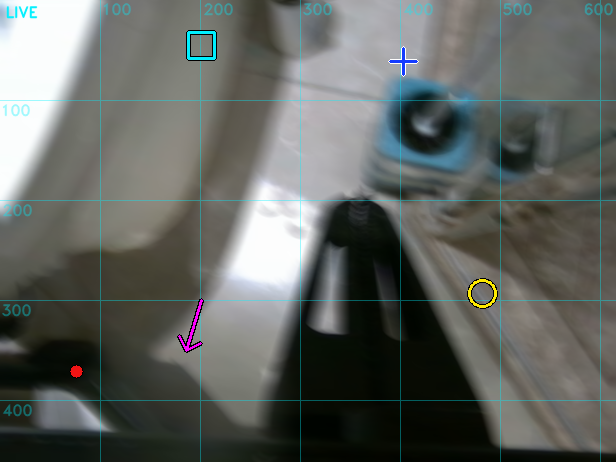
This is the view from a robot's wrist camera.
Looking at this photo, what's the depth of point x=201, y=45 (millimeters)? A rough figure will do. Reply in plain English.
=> In this image, the depth of point x=201, y=45 is roughly 504 millimetres.
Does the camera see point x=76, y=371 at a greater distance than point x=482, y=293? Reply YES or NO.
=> NO
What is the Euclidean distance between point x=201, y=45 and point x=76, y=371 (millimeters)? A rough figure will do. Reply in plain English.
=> Measured point to point, point x=201, y=45 and point x=76, y=371 are 393 millimetres apart.
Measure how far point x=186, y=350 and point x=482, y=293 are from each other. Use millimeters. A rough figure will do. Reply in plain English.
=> The distance separating point x=186, y=350 and point x=482, y=293 is roughly 433 millimetres.
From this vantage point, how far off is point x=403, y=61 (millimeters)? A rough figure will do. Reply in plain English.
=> Point x=403, y=61 sits 657 millimetres from the camera.
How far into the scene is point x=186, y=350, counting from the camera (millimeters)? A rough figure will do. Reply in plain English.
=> Point x=186, y=350 sits 611 millimetres from the camera.
